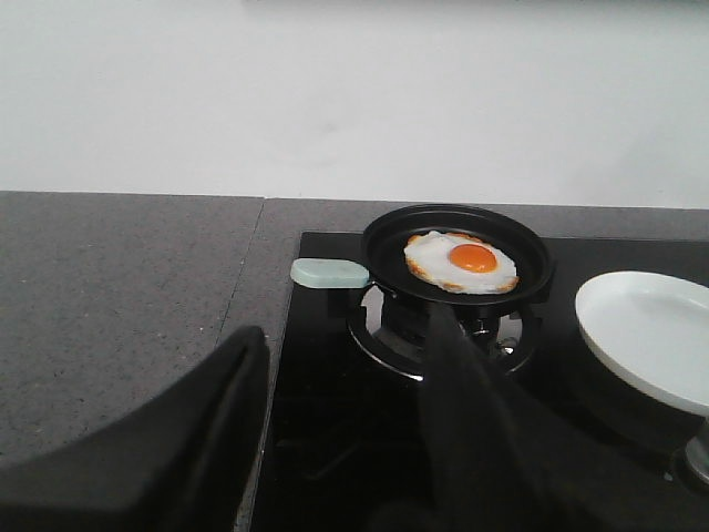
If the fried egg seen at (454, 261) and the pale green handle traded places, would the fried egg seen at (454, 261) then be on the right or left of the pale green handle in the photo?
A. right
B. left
B.
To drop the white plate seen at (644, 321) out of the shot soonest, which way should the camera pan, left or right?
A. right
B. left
B.
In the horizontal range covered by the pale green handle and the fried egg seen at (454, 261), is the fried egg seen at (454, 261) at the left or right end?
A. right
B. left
A.
